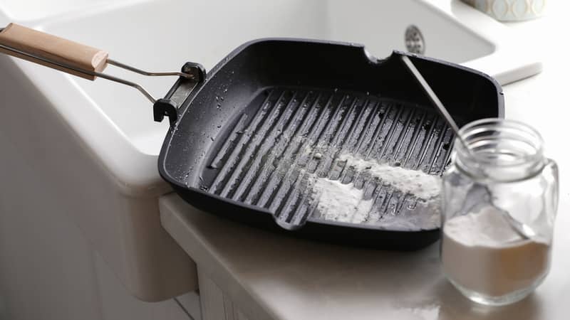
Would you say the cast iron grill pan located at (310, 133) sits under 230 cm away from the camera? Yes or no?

yes

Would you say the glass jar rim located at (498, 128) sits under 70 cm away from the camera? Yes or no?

no

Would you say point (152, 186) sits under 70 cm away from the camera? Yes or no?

no

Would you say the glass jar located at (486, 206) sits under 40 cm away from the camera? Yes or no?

no

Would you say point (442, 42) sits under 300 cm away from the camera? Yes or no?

yes

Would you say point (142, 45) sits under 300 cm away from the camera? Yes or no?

yes

